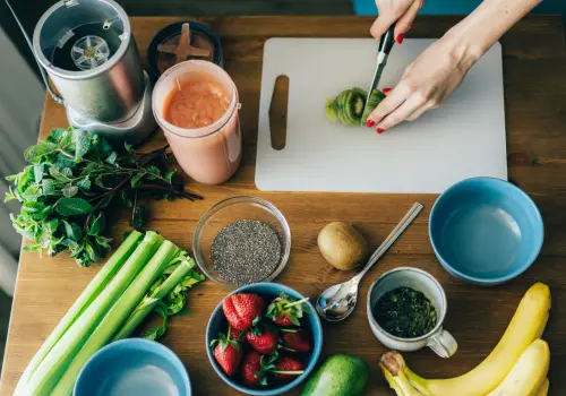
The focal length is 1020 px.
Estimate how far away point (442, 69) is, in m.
1.225
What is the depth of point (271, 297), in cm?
116.3
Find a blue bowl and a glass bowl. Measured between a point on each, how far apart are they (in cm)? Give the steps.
Blue bowl: at (486, 231), depth ~ 121.5 cm
Glass bowl: at (229, 217), depth ~ 125.0 cm
Offset in the image plane ~ 30.8 cm
Depth offset = 125.0 - 121.5 = 3.5 cm
Total distance = sqrt(offset in the image plane**2 + depth offset**2) = sqrt(30.8**2 + 3.5**2) = 31.0 cm
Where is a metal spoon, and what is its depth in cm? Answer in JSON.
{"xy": [349, 290], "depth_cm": 119.1}
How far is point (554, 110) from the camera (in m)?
1.267
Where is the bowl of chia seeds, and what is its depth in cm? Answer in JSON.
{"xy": [242, 241], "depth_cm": 123.6}
